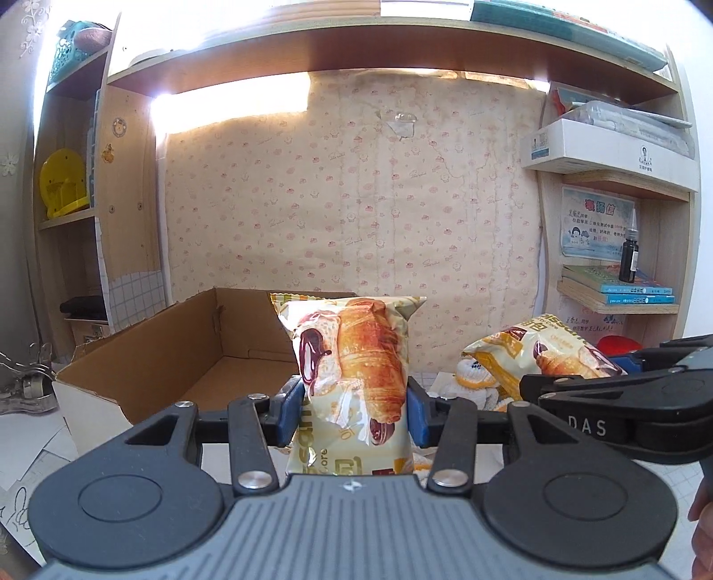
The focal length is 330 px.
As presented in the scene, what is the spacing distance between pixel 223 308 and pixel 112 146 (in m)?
0.309

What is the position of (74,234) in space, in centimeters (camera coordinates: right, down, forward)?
(-52.9, -12.9, 45.9)

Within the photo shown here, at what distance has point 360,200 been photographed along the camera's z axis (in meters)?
0.425

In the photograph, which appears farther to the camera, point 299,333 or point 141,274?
point 141,274

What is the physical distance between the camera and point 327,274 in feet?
1.522

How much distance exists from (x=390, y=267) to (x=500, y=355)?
0.267m

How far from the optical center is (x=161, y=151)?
1.435 feet

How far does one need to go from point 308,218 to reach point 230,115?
207mm

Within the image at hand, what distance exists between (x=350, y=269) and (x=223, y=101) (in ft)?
1.066

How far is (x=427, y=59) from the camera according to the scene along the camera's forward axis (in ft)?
1.074

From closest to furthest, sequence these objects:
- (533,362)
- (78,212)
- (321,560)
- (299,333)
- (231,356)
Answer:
(321,560) < (299,333) < (533,362) < (78,212) < (231,356)

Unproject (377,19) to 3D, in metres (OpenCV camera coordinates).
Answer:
(0.026, -0.285, 0.244)

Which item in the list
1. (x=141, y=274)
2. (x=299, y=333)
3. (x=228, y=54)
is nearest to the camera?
(x=299, y=333)

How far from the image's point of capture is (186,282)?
0.495 meters

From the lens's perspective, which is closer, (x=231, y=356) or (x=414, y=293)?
(x=414, y=293)

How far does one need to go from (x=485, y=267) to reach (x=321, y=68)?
358mm

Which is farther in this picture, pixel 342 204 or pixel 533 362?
pixel 342 204

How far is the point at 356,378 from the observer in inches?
5.17

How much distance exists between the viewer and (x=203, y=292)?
457 mm

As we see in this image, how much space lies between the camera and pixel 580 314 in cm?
40.9

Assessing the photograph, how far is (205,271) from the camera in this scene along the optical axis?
48.5 centimetres

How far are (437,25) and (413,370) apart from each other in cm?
46.1

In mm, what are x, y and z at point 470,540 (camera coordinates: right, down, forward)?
(19, 39, 42)
